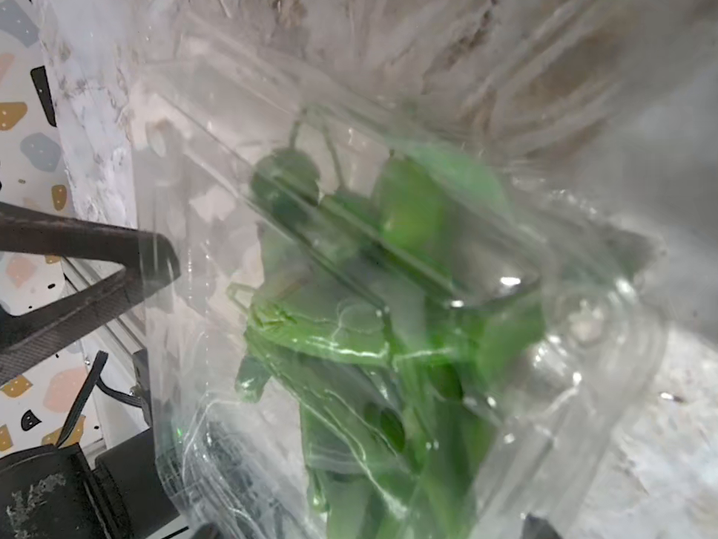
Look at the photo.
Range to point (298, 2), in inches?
7.1 inches.
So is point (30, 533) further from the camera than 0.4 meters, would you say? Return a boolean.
False
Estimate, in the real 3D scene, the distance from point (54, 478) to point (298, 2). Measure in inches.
12.3 inches.
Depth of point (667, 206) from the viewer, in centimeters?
11.1 centimeters.
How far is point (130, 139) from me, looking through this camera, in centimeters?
32.2 centimeters.
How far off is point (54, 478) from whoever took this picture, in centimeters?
32.7 centimeters.
